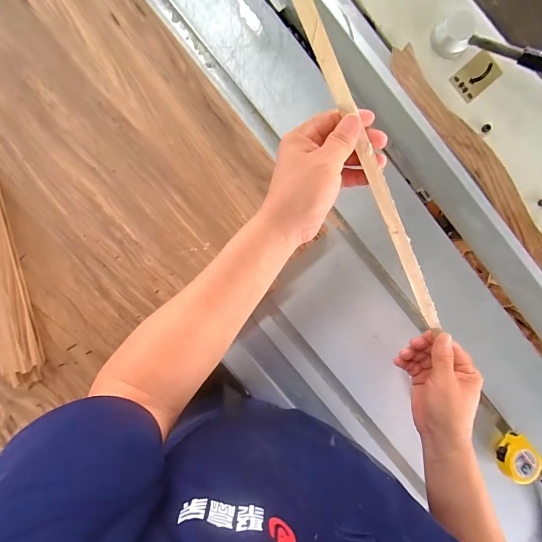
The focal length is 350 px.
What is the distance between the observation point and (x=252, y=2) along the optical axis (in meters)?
0.510

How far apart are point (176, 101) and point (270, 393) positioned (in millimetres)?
434

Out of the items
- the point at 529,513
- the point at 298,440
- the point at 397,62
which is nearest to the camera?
the point at 298,440

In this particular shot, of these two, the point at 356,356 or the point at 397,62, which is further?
the point at 356,356

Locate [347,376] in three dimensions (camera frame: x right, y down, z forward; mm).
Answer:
(117, 162, 524)

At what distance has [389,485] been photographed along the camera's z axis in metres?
0.320

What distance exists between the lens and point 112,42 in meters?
0.481

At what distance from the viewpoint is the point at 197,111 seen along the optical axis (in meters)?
0.480

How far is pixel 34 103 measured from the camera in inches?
18.99

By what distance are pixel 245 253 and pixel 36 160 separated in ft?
1.181

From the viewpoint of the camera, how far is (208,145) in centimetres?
48.0

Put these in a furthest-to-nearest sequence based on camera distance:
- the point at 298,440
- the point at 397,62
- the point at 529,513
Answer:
1. the point at 529,513
2. the point at 397,62
3. the point at 298,440

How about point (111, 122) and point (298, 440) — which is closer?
point (298, 440)

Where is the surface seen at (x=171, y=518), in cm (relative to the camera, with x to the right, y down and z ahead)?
(-5.8, 14.4, 19.9)

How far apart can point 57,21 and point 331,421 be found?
0.672 metres

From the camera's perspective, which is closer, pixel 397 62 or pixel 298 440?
pixel 298 440

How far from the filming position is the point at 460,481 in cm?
36.3

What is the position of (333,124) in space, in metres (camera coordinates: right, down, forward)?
(0.058, -0.135, 0.326)

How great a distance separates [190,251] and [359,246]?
0.799 feet

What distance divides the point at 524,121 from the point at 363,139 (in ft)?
0.926

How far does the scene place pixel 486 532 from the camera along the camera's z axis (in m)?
0.351

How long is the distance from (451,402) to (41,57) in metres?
0.672

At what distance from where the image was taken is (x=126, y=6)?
18.83 inches
